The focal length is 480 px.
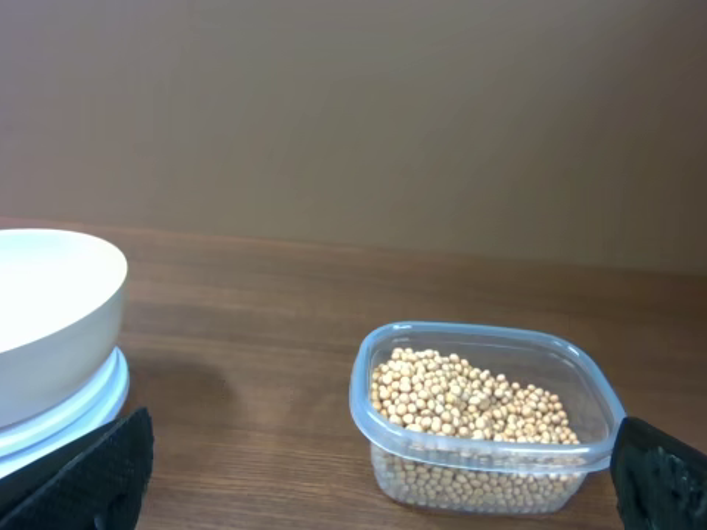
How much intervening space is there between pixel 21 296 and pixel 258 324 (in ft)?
0.61

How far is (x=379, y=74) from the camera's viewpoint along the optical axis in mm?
546

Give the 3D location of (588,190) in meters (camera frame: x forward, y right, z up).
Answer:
(0.589, 0.300, 0.095)

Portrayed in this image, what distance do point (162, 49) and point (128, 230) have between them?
9.05 inches

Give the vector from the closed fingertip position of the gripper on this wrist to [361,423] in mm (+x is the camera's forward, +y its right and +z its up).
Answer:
(168, -1, -52)

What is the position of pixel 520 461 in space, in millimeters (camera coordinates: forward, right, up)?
(239, 86, -101)

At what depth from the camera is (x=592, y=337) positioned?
471mm

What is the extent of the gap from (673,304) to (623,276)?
7.7cm

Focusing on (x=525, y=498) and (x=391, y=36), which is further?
(x=391, y=36)

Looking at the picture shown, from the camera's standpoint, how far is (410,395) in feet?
0.94

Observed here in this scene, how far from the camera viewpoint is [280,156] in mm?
598

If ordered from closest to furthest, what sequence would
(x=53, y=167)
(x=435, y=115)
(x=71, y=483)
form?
(x=71, y=483)
(x=435, y=115)
(x=53, y=167)

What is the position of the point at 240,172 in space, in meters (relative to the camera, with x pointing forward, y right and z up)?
(0.610, -0.140, 0.116)

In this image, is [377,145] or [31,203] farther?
[31,203]

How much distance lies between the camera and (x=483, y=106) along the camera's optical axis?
55.4 cm

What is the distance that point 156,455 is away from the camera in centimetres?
31.8

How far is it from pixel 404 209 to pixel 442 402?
0.36 metres

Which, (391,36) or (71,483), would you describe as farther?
(391,36)

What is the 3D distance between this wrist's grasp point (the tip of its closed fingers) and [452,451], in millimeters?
165

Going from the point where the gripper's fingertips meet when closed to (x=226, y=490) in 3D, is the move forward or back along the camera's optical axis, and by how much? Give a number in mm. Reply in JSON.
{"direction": "forward", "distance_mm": 201}

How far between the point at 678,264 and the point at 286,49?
1.909 feet

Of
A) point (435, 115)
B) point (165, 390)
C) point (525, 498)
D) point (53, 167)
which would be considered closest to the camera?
point (525, 498)

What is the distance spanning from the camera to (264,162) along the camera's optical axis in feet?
1.98

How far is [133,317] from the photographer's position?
459mm

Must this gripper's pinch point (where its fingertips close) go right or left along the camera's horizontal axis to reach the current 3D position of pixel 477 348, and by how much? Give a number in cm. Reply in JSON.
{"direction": "right", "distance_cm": 8.4}

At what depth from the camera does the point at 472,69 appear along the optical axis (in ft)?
1.76

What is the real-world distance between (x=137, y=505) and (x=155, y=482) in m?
0.24
